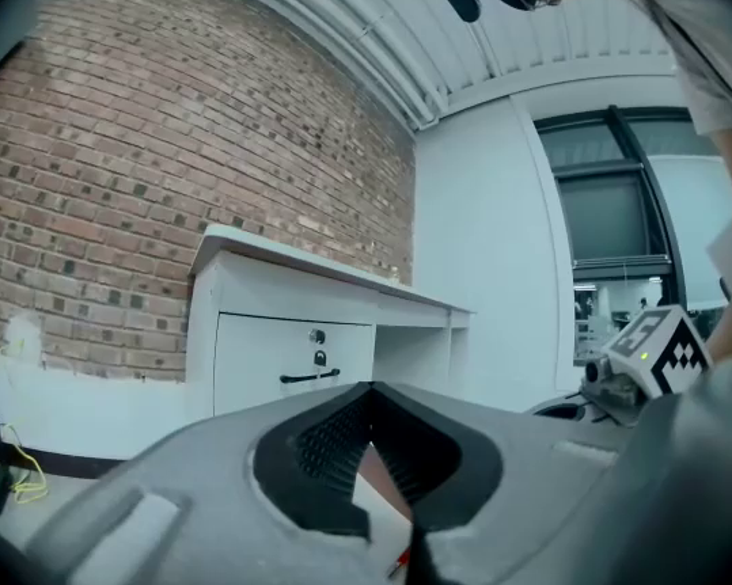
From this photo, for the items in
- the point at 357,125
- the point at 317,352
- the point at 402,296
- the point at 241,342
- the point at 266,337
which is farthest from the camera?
the point at 357,125

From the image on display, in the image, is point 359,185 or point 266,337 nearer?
point 266,337

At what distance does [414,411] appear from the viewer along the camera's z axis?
7.3 cm

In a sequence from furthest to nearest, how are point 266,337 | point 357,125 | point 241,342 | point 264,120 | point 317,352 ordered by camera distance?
point 357,125, point 264,120, point 317,352, point 266,337, point 241,342

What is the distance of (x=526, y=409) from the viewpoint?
96.0cm

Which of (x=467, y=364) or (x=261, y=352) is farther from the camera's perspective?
(x=467, y=364)

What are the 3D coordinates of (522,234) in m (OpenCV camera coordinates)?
(1.039, -0.382, 1.131)

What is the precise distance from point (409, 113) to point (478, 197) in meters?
1.045

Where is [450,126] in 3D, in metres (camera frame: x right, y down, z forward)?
(0.827, -1.639, 1.587)

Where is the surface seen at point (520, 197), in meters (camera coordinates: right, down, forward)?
(1.089, -0.663, 1.146)

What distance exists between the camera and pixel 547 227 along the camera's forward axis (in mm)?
1020

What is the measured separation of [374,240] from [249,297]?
113.8 cm

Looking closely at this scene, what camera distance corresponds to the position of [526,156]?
112.1cm

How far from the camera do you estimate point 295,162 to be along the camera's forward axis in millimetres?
874

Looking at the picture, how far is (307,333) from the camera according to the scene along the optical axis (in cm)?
32.6

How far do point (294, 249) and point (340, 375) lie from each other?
0.822 feet

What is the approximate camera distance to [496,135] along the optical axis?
1278 millimetres

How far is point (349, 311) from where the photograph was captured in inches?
15.62

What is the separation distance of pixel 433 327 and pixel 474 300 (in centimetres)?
62.0

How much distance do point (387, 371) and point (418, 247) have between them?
107.9cm

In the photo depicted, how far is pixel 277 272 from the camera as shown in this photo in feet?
0.950

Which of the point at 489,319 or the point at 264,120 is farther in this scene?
the point at 489,319

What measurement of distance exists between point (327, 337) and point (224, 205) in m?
0.693
